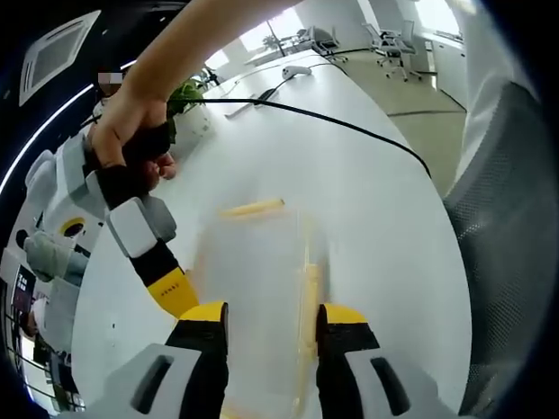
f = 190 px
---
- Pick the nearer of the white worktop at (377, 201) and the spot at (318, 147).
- the white worktop at (377, 201)
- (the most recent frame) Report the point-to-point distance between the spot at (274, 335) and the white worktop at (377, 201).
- 7.4 inches
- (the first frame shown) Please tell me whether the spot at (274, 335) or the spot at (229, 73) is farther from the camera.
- the spot at (229, 73)
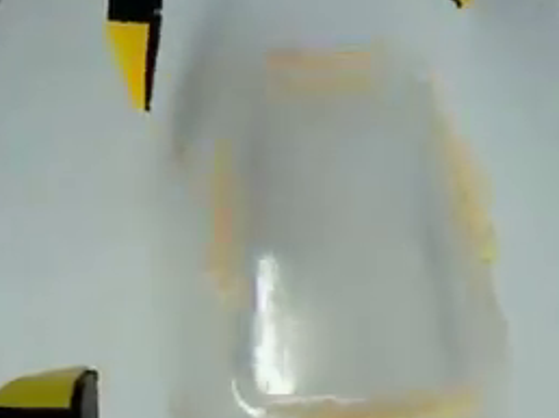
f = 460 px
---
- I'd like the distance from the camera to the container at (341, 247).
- 10.3 inches
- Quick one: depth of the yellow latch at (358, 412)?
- 8.5 inches
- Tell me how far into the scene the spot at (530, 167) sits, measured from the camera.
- 11.2 inches
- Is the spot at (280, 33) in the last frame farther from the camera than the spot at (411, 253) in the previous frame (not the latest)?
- yes
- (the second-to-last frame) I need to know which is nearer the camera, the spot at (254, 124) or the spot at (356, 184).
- the spot at (356, 184)
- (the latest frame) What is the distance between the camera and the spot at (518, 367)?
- 8.7 inches
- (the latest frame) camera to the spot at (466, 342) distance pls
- 9.1 inches
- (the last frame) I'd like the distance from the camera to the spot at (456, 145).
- 11.6 inches
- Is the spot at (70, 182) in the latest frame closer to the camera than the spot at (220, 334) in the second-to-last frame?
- no
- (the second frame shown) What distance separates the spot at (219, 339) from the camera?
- 9.3 inches
